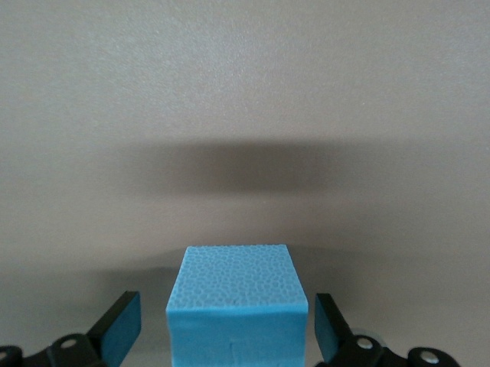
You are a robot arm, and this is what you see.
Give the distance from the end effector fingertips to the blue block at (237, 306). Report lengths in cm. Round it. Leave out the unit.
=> 4
